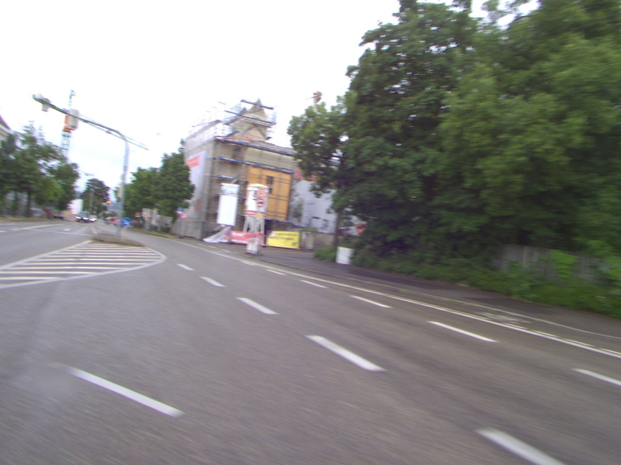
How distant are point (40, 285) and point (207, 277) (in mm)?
5005

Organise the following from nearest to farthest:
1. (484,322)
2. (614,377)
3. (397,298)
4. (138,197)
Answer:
1. (614,377)
2. (484,322)
3. (397,298)
4. (138,197)

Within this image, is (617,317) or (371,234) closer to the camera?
(617,317)

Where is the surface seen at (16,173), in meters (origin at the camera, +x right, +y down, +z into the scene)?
(-29.11, -5.61, 38.26)

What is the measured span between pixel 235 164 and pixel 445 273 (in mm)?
33746

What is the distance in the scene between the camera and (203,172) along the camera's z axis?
47.2m

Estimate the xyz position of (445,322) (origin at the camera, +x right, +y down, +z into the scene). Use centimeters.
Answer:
(317, 204, 951)

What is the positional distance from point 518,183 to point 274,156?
3865cm

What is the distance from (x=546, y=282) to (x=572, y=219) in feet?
8.07

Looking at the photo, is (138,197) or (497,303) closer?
(497,303)

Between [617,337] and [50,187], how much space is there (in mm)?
71182

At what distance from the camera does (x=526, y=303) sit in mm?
14945

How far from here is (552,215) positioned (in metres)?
15.8

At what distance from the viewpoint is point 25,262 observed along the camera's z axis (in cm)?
963

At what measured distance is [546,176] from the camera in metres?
14.5

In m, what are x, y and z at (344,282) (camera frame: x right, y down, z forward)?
(1.38, 1.96, 16.42)

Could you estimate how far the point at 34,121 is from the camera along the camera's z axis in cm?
5318

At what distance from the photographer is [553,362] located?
22.7 feet

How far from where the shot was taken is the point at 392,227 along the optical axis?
23852 millimetres

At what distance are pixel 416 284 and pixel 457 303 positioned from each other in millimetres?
4972

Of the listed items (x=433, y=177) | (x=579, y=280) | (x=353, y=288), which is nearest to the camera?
(x=353, y=288)

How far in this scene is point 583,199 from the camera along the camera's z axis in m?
16.4

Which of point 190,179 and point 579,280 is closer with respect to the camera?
point 579,280
